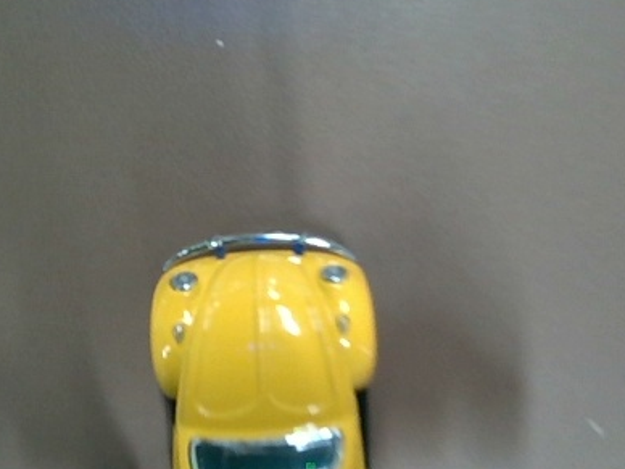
Point (10, 73) sits 0.14 metres from the camera.
Point (102, 363) sits 0.14 metres from the camera.
Point (331, 276) sits 0.13 metres from the camera.
Point (466, 123) sits 0.14 metres from the camera.
Point (15, 466) sits 0.14 metres from the camera.
